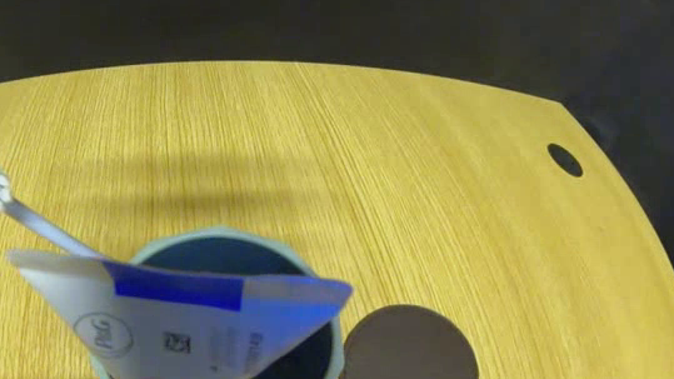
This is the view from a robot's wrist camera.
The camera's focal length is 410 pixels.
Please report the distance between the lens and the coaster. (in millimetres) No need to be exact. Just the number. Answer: 227
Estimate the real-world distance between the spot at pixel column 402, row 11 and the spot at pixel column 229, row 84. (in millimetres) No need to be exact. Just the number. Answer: 220
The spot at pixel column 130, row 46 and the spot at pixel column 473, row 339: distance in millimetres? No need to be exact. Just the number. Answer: 441
